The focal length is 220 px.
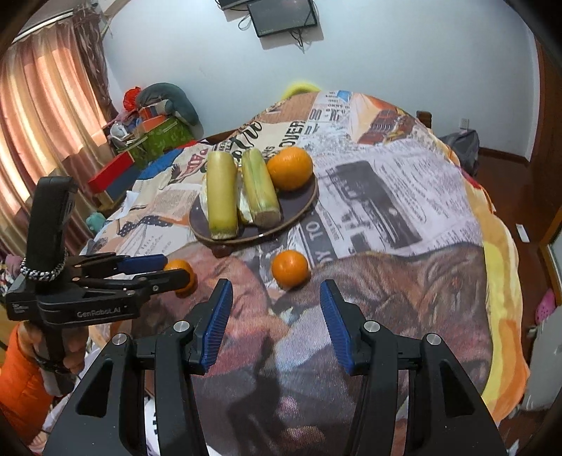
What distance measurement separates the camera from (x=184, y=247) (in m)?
0.282

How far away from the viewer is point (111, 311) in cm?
10.6

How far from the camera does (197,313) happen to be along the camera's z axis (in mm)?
86

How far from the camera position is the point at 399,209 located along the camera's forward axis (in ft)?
0.789

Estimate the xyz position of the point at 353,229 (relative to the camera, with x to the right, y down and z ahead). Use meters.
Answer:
(0.085, -0.004, 0.227)

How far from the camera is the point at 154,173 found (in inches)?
37.12

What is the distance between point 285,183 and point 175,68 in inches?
70.03

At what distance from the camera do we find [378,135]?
1.290 ft

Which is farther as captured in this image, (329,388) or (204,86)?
(204,86)

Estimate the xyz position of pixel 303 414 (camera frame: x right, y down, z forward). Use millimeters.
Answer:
(20, 126, 111)

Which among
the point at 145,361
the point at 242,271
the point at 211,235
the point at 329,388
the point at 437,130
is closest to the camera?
the point at 145,361

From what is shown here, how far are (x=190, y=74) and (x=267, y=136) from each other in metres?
1.380

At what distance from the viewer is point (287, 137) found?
51.3cm

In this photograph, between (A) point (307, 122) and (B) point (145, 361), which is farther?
(A) point (307, 122)

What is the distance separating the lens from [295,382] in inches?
5.15

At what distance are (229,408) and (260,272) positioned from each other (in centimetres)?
13.6

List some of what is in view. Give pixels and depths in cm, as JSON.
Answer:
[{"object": "dark plate", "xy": [302, 207], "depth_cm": 25.7}]

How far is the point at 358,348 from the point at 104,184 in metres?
1.261
